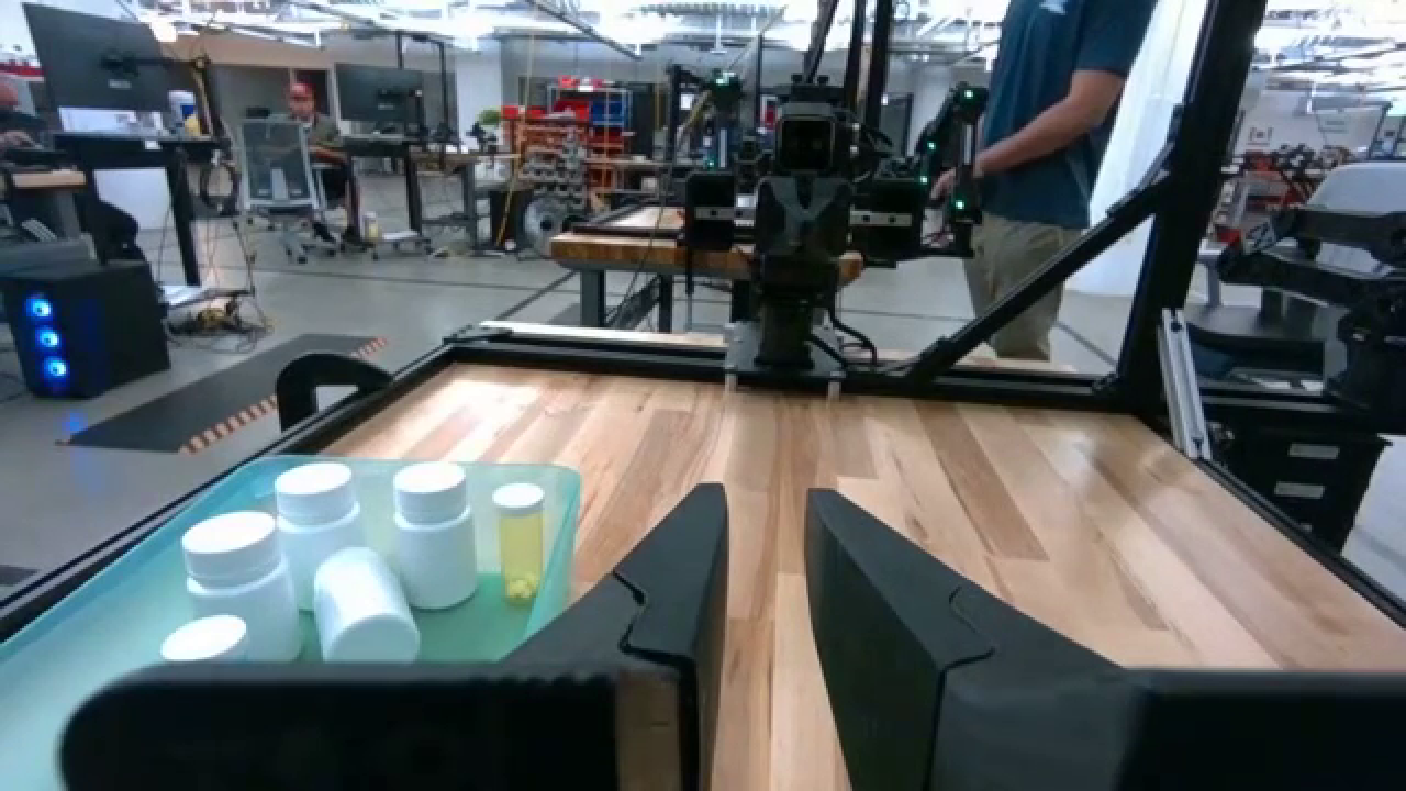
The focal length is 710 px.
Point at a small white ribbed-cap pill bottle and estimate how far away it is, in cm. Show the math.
Pixel: (367, 633)
Edge pixels: (315, 605), (407, 605)
Size in the image = 407 - 315 = 92 px
True size ≈ 4.4 cm
Distance from the camera = focal length · true size / size in the image = 710 · 4.4 / 92 = 34.0 cm
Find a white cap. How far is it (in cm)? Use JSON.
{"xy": [315, 493], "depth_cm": 35.6}
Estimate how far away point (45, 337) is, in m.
2.78
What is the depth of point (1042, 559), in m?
0.47
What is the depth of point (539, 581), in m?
0.40
